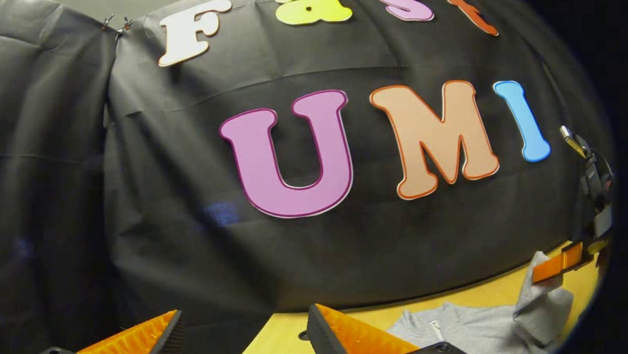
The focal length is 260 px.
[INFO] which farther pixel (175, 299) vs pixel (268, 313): pixel (268, 313)
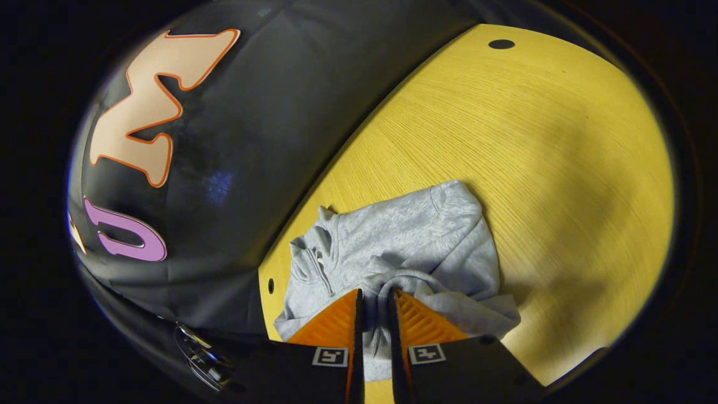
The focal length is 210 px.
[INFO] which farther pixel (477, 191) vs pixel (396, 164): pixel (396, 164)
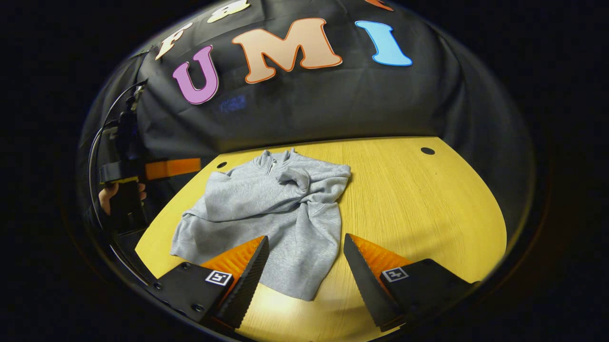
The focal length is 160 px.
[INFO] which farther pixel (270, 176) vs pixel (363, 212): pixel (270, 176)
